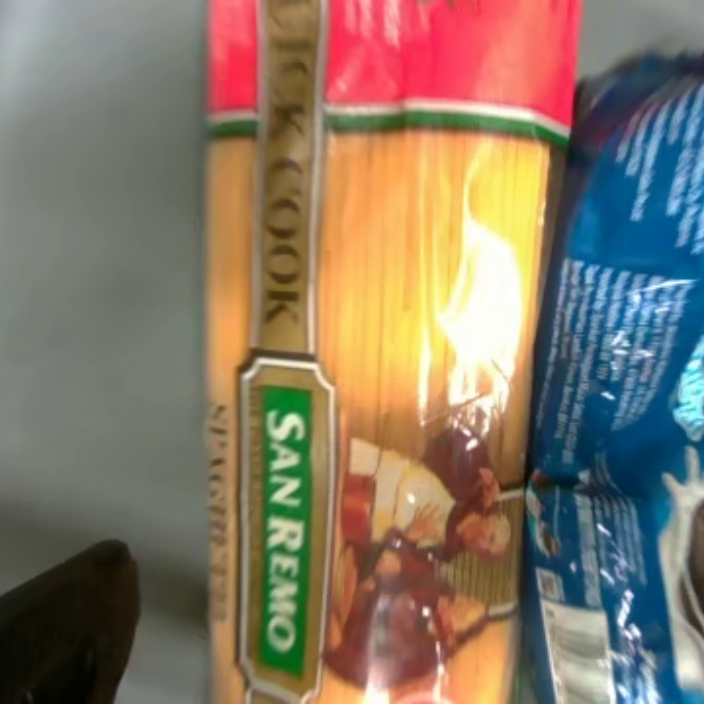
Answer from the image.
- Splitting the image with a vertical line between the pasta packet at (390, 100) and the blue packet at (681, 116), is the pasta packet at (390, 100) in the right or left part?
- left
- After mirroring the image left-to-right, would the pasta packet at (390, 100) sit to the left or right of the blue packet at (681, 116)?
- right
